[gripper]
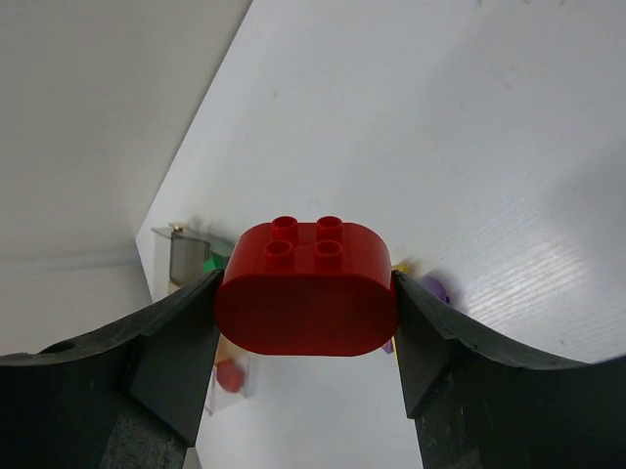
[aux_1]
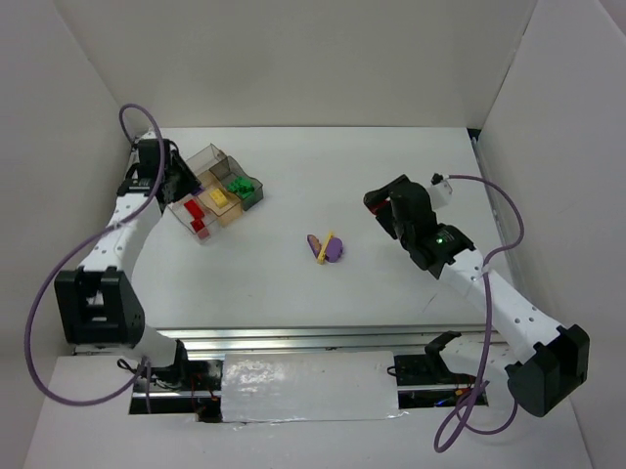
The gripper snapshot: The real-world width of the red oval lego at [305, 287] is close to 0.054 metres.
